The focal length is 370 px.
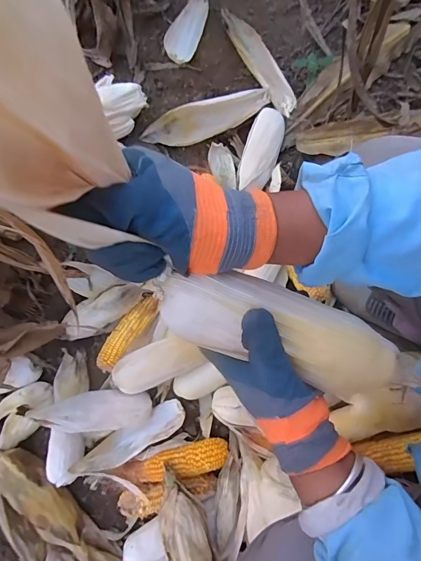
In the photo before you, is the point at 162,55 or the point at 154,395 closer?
the point at 154,395

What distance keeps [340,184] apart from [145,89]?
27.01 inches

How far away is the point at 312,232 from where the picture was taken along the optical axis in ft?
0.834

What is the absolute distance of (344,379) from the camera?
290 mm

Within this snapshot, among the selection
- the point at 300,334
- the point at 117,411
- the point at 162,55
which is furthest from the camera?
the point at 162,55

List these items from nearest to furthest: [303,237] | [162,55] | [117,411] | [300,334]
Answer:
1. [303,237]
2. [300,334]
3. [117,411]
4. [162,55]

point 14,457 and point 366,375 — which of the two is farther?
point 14,457

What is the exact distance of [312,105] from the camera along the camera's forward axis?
2.584 ft

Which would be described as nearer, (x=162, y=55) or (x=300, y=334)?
(x=300, y=334)

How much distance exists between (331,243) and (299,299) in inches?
2.69

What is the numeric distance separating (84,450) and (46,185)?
595 millimetres

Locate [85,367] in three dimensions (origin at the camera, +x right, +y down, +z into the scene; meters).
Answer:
(-0.228, 0.164, 0.708)

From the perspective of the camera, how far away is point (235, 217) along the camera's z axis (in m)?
0.240

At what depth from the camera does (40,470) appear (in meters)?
0.647

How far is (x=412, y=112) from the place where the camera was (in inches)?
28.99

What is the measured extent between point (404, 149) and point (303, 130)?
1.584 ft

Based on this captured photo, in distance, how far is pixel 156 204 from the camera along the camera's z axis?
0.217m

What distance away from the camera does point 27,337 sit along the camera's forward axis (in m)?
0.544

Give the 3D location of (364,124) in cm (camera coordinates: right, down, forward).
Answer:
(31.2, -31.3, 74.2)

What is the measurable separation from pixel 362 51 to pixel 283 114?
0.192 meters

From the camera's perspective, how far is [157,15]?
0.819 metres

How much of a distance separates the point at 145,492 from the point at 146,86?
786 mm

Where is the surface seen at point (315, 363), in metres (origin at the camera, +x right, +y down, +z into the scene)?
(0.084, 0.066, 0.288)
